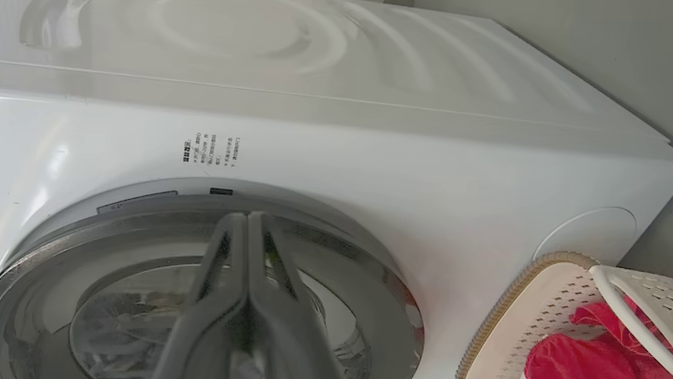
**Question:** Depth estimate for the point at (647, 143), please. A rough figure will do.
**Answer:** 48 cm

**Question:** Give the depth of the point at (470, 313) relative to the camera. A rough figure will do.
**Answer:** 56 cm

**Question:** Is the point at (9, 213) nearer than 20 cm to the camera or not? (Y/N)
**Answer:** N

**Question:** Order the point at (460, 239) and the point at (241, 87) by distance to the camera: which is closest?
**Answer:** the point at (241, 87)

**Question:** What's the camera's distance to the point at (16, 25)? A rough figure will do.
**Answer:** 39 cm

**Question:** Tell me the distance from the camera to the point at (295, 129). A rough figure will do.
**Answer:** 38 cm

